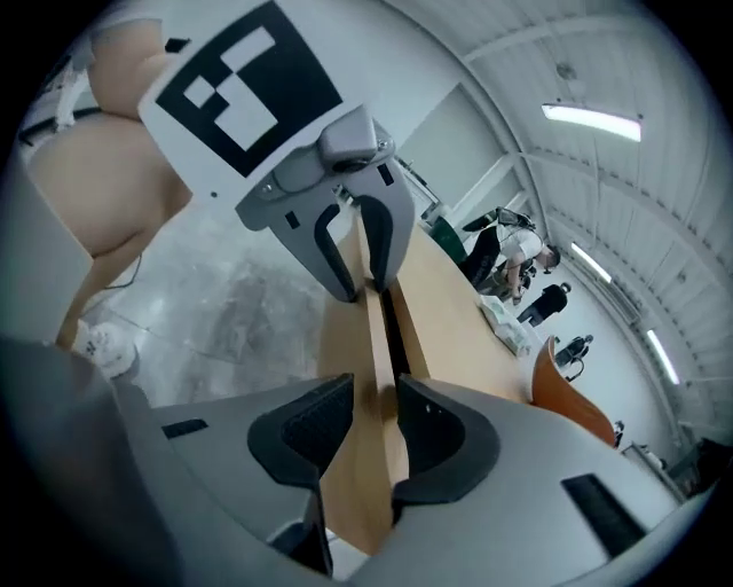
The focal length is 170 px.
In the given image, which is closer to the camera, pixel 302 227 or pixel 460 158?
pixel 302 227

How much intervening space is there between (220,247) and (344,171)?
2.498ft

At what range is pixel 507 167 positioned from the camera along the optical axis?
225.7 cm

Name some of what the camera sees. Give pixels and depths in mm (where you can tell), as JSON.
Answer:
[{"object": "wooden bowl", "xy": [567, 394]}, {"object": "white pack", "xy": [502, 314], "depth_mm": 326}, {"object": "table", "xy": [448, 299]}]

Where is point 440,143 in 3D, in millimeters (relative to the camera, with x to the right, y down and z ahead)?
(1006, -2264, 2067)

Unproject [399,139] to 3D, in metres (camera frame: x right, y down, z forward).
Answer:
(0.348, -2.150, 1.955)

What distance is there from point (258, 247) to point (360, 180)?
79.9 cm

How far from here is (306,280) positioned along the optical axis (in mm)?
755

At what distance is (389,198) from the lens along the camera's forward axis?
108mm

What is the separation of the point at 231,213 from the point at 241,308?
592 millimetres

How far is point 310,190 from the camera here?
93 millimetres

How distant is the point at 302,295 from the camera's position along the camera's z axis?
684 mm

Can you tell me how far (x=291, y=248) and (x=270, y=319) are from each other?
516 mm

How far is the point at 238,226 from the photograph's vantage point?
0.680 meters

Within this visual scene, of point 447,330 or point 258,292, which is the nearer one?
point 447,330

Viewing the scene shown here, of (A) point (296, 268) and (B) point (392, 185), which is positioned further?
(A) point (296, 268)

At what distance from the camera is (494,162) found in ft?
7.479

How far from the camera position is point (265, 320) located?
0.508 meters
